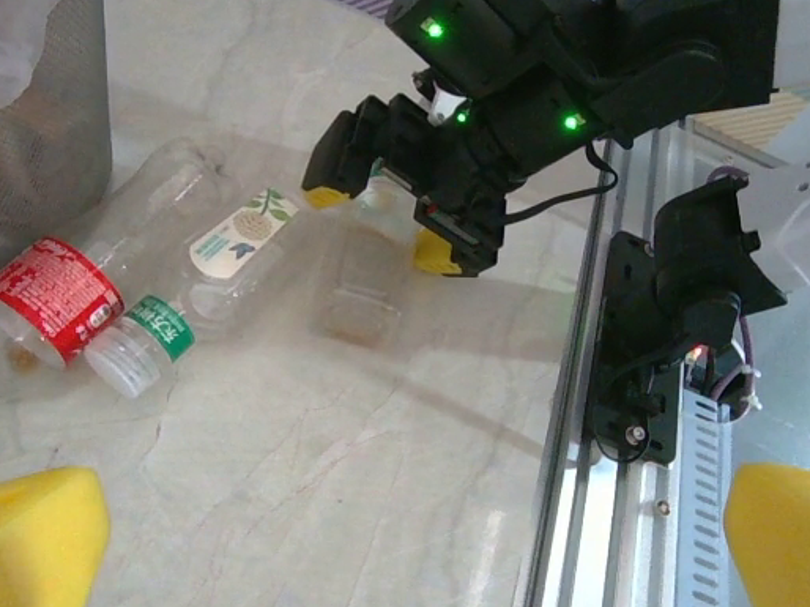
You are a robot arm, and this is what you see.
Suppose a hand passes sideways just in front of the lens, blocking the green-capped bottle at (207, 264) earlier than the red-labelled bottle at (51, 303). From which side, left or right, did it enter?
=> right
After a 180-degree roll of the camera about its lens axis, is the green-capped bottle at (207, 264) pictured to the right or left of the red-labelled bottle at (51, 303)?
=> left
